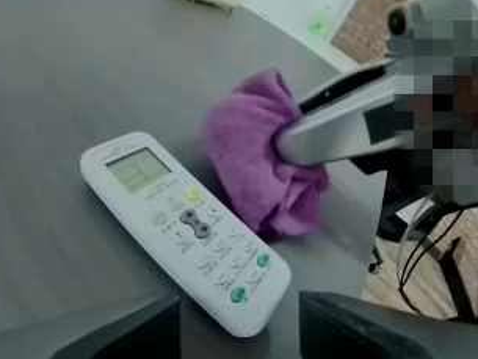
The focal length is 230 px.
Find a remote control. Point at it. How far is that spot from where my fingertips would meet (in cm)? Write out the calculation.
Where the fingertips would meet: pixel (251, 290), depth ~ 11.0 cm
Remote control: pixel (184, 231), depth ~ 11.1 cm
Forward = object depth - fingertip depth = 11.1 - 11.0 = 0.1 cm
Right of the fingertips ~ -3.3 cm
Down from the fingertips ~ -2.9 cm
Total distance = sqrt(forward**2 + right**2 + down**2) = sqrt(0.1**2 + (-3.3)**2 + (-2.9)**2) = 4.4 cm
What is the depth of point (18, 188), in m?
0.102
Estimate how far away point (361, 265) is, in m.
0.176
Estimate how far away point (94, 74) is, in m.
0.190
